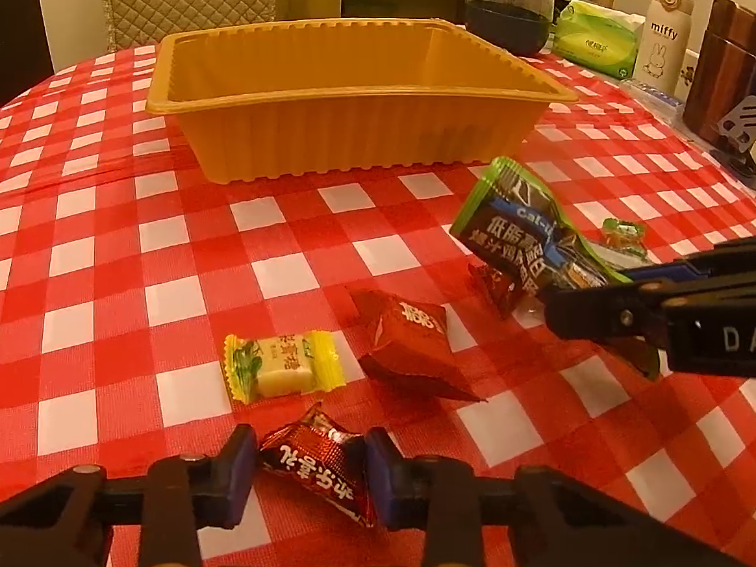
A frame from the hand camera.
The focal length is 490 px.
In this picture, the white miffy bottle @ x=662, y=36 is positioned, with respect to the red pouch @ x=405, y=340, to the right.
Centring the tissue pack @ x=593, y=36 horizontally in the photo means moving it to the left.
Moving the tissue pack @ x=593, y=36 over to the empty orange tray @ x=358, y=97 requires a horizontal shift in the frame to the left.
